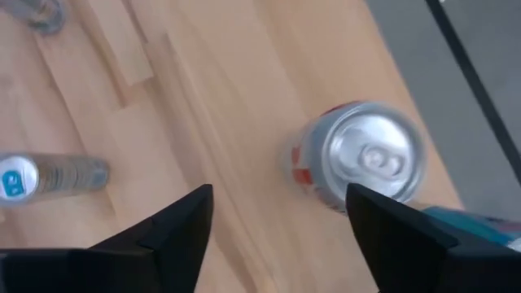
In the picture from the camera on the wrist, what's the up/down difference between the can near (356, 146) and the gripper's direction line (centimetres)? Format: JSON Count up as positive. Answer: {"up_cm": 1.0}
Which way should the end effector shift to line up with the can near (356, 146), left or right? Format: JSON Answer: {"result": "right"}
Give the along-axis distance from the fingertip plane to the can near (356, 146). Report lengths in centimetres. Format: JSON Answer: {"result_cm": 2.7}
